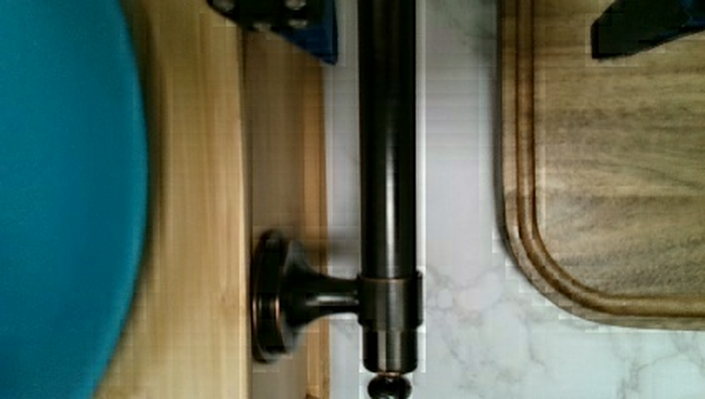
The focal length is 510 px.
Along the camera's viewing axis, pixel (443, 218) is 10.7 in out.
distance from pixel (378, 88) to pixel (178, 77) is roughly 2.7 in
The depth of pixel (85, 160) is 5.8 in.
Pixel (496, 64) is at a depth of 10.4 in.
